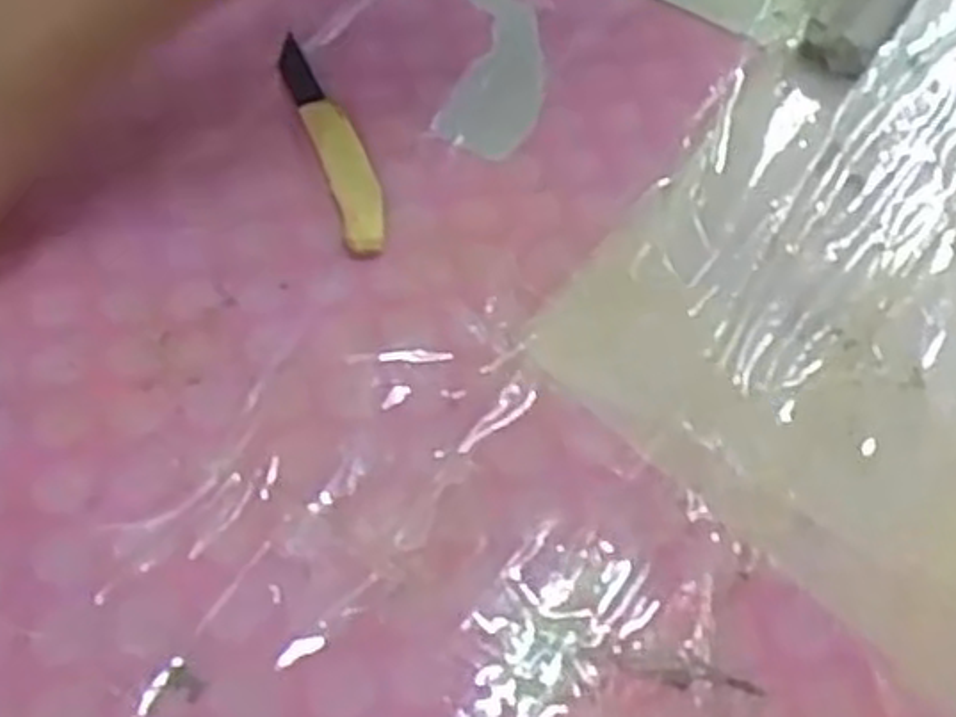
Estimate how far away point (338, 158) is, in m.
0.304
